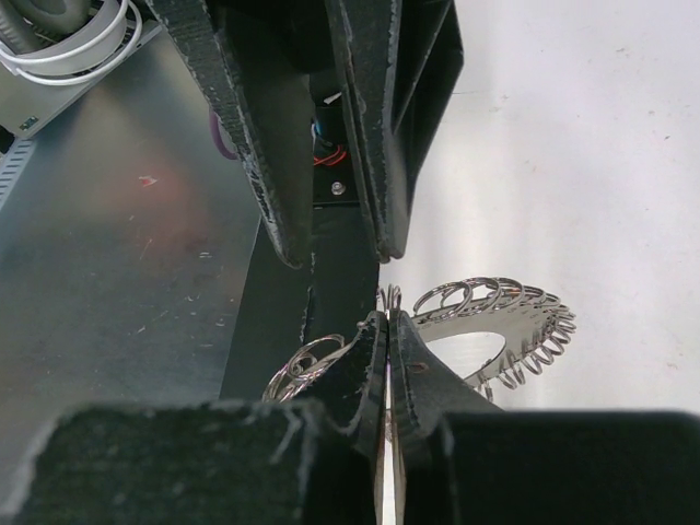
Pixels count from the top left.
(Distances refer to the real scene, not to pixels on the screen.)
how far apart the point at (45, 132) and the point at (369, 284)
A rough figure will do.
52 centimetres
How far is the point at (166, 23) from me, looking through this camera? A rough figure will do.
14 centimetres
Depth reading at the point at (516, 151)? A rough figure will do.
47 centimetres
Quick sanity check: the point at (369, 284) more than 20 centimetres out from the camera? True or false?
true
